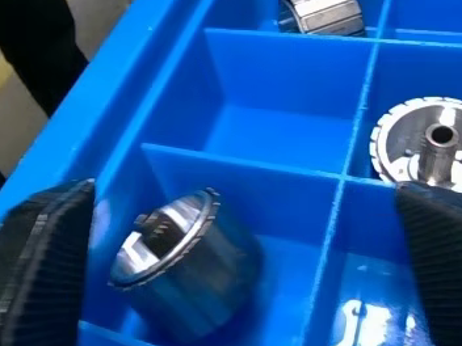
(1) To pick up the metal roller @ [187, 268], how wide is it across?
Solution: 3.3 cm
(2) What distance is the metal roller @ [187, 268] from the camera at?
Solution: 12.1 cm
